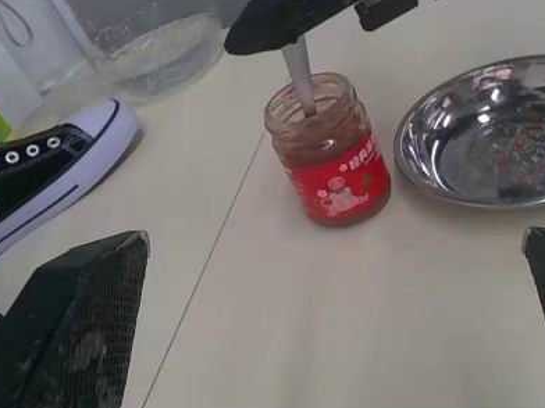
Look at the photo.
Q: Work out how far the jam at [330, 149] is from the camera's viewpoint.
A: The distance from the camera to the jam at [330, 149] is 29.7 cm.
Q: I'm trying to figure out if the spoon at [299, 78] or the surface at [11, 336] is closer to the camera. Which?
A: Out of the spoon at [299, 78] and the surface at [11, 336], closest to the camera is the surface at [11, 336].
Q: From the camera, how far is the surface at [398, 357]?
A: The depth of the surface at [398, 357] is 25.1 cm.
